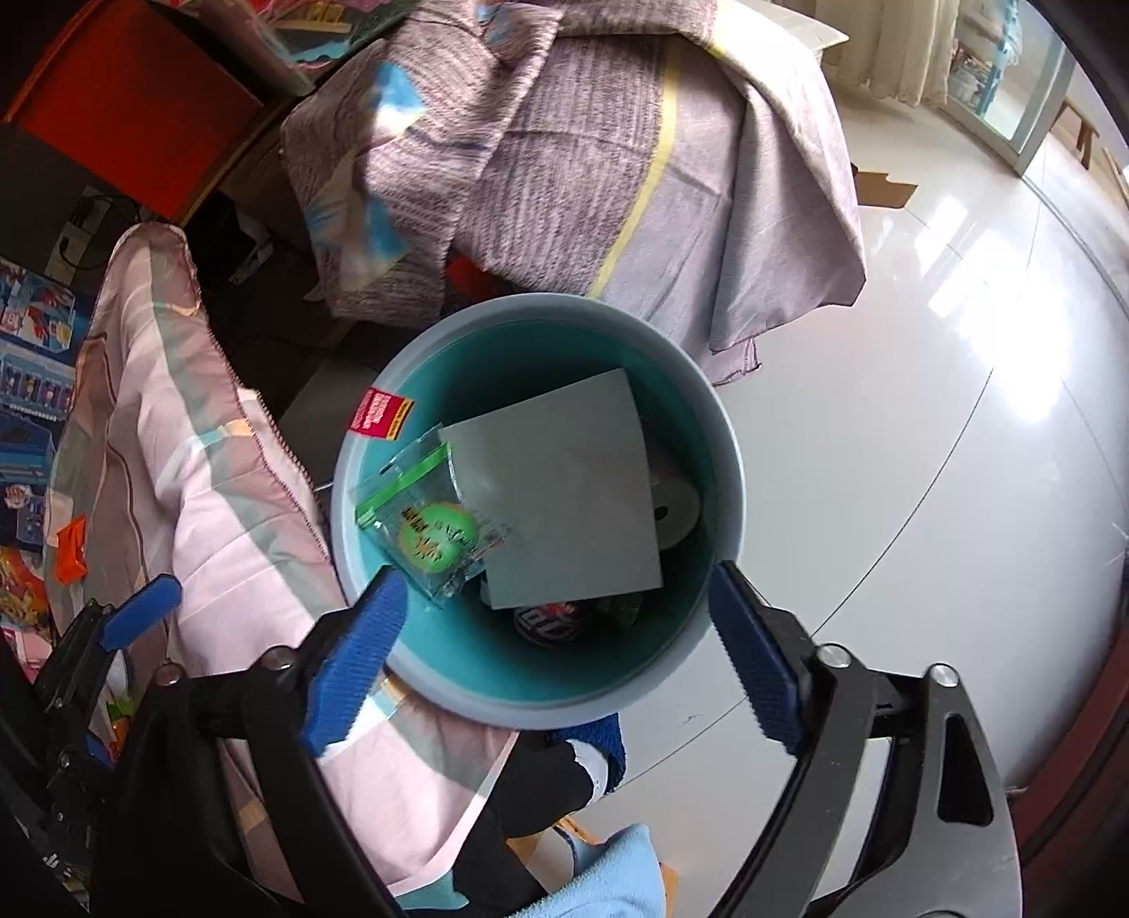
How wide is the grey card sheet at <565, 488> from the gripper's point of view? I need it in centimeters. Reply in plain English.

To fit around the grey card sheet at <565, 488>, the fingers should spread 9.9 centimeters.

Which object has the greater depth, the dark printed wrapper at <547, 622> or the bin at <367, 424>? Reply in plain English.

Given the dark printed wrapper at <547, 622> and the bin at <367, 424>, the farther one from the lens is the dark printed wrapper.

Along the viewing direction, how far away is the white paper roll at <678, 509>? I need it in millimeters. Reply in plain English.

Along the camera's viewing axis, the white paper roll at <678, 509> is 263 millimeters out.

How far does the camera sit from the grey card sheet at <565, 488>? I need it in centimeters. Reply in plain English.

Along the camera's viewing axis, the grey card sheet at <565, 488> is 25.8 centimeters out.

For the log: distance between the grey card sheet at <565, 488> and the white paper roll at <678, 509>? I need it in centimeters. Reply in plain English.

From the grey card sheet at <565, 488> to the white paper roll at <678, 509> it is 7.2 centimeters.

